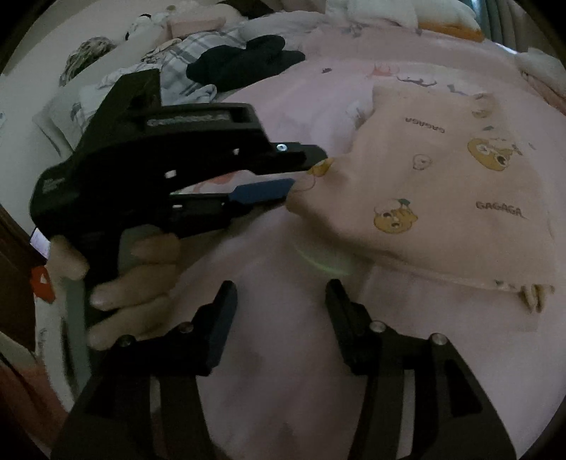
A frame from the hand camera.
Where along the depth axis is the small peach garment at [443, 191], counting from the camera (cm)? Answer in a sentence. The small peach garment at [443, 191] sits 11.6 centimetres from the camera.
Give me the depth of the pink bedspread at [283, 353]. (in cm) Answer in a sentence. The pink bedspread at [283, 353] appears at a camera distance of 11.2 centimetres.
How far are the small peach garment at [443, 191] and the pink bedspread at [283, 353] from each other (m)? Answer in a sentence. The small peach garment at [443, 191] and the pink bedspread at [283, 353] sit about 0.144 metres from each other.
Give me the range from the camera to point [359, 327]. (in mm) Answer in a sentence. From the viewpoint of this photo, point [359, 327] is 80 millimetres away.
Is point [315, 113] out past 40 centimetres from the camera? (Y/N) N
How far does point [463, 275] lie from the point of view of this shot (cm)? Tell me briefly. The distance from the camera to point [463, 275] is 9.1 centimetres.
